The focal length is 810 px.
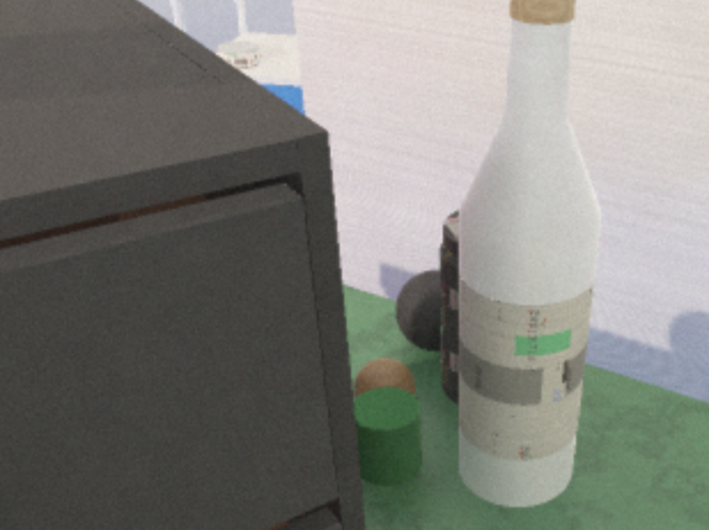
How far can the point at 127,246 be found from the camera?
229 millimetres

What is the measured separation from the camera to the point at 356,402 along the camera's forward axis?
1.693 ft

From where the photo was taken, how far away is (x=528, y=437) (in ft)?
1.506

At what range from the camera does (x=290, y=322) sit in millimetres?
263

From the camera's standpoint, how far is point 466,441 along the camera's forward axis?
0.490 meters

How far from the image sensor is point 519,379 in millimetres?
439

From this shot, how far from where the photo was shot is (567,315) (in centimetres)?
42.2

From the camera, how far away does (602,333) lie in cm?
85.7

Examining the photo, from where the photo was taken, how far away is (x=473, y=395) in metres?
0.465
